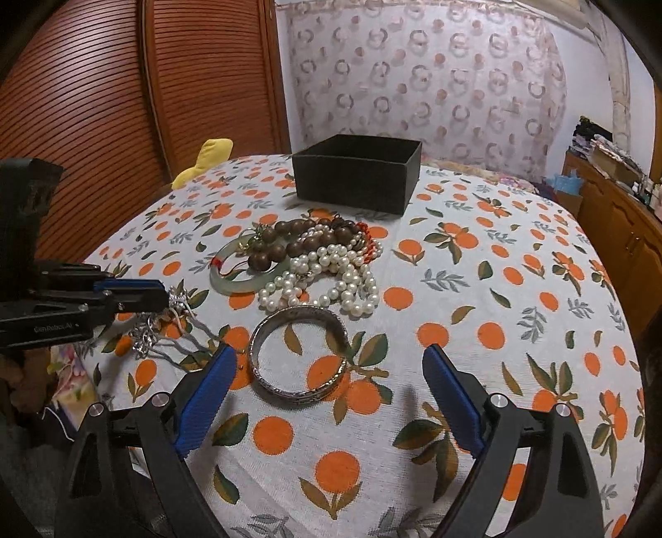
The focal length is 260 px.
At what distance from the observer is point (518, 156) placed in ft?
4.724

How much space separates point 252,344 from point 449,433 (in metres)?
0.119

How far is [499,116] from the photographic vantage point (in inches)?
52.29

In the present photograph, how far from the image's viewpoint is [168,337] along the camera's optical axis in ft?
0.516

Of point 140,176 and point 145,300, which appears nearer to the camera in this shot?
point 145,300

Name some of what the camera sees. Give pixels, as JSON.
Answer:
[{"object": "engraved silver bangle", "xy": [300, 356]}]

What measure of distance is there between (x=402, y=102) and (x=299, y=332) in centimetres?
214.1

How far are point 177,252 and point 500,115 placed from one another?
7.223 ft

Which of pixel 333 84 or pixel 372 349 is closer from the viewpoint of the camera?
pixel 372 349

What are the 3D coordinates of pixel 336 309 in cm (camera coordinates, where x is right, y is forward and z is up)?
(0.5, 16.8, -2.0)

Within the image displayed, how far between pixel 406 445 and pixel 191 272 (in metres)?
0.216

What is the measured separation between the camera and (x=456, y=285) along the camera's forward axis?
0.175 meters

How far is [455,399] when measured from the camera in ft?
0.249

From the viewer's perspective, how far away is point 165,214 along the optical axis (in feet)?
1.061

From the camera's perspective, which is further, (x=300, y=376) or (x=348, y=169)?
(x=348, y=169)

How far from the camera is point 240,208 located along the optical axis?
0.968ft

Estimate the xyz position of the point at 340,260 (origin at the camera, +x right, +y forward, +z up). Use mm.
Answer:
(8, 184, 14)

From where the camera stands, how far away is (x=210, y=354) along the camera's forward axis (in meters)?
0.147
